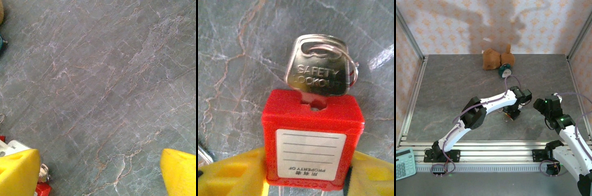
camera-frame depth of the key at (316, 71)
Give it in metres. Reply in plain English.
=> About 0.061 m from the camera.
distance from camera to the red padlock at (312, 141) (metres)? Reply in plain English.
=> The depth is 0.064 m.
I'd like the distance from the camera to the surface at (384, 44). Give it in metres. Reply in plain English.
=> About 0.061 m.
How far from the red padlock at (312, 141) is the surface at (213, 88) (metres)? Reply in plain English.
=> It comes to 0.053 m.
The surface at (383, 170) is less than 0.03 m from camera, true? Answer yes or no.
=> No
